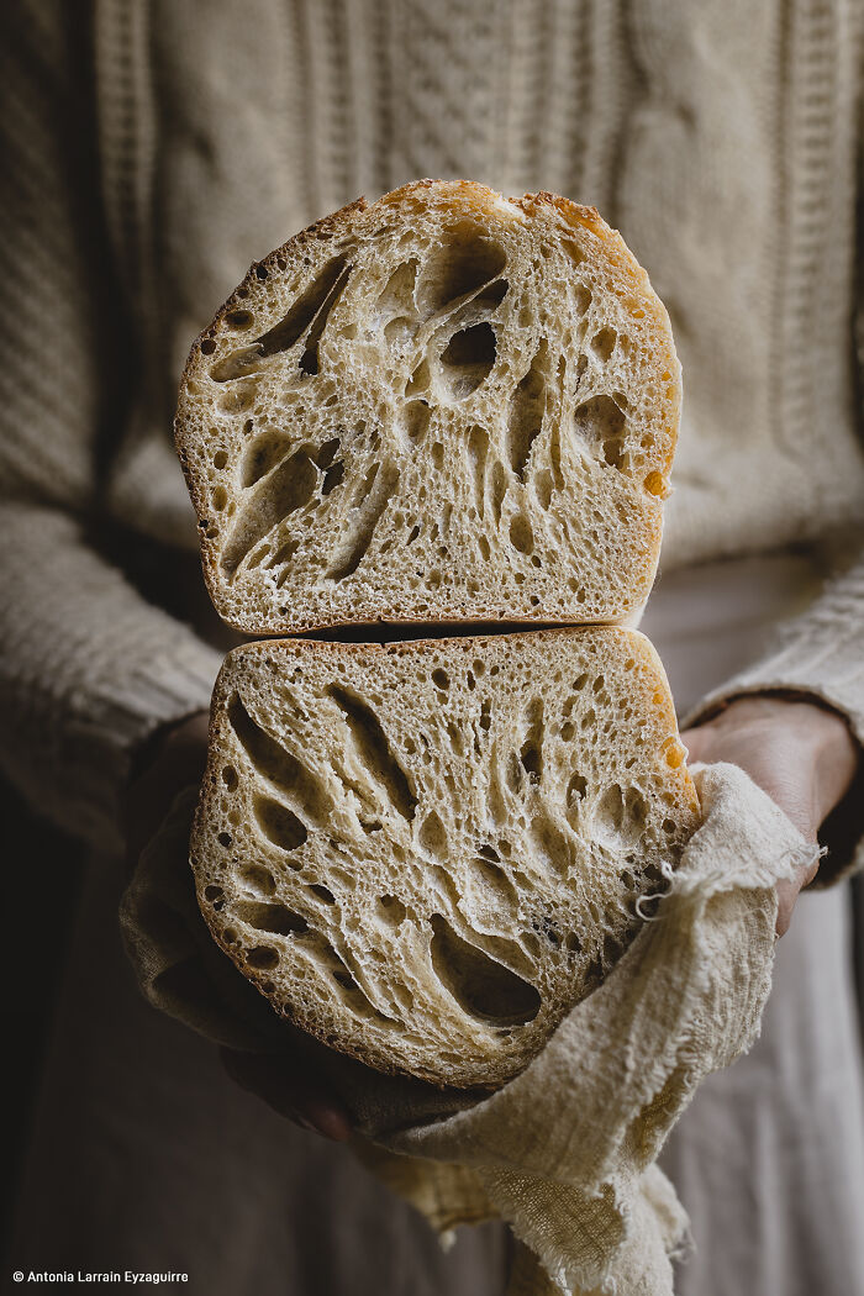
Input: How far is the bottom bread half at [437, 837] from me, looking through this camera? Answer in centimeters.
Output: 38.5 cm
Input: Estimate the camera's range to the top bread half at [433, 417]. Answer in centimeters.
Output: 37.6 cm
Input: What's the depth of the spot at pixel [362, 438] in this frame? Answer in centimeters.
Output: 38.2 cm
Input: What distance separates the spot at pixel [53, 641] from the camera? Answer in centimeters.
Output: 53.3 cm
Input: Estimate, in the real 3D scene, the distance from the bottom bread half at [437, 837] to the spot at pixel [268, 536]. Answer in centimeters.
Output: 8.9 cm
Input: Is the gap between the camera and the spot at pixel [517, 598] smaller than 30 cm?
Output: No
